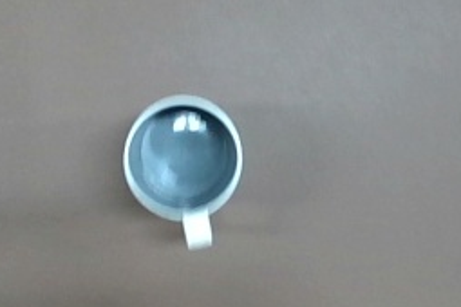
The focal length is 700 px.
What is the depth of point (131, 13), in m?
0.57
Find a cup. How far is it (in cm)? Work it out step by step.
Position in the image: (183, 145)
Edge pixels: (127, 141), (234, 190)
Span in pixels = sqrt((234 - 127)**2 + (190 - 141)**2) = 118 px
Real span ~ 8.8 cm
Depth = focal length * real span / span in pixels = 700 * 8.8 / 118 = 52.2 cm
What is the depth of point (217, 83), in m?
0.58
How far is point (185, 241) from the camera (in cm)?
59.1
